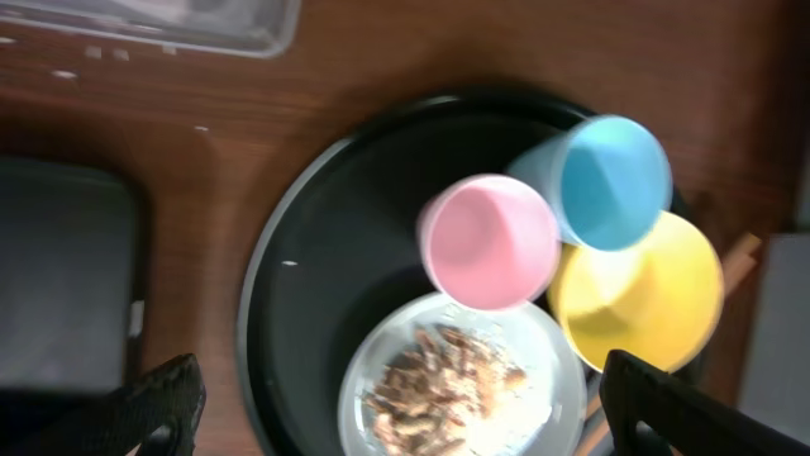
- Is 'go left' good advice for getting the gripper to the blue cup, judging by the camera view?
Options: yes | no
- no
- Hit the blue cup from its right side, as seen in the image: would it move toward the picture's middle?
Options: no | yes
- yes
